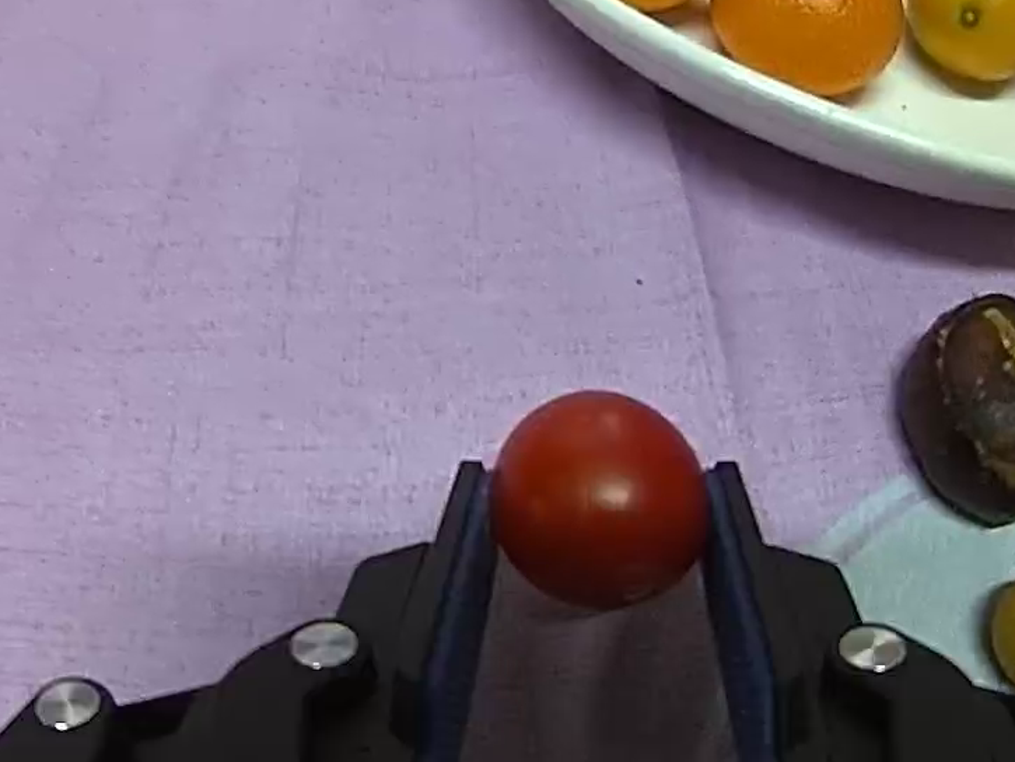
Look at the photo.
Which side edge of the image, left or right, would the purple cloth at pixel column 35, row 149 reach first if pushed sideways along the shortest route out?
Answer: left
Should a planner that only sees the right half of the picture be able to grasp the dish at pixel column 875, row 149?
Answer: yes
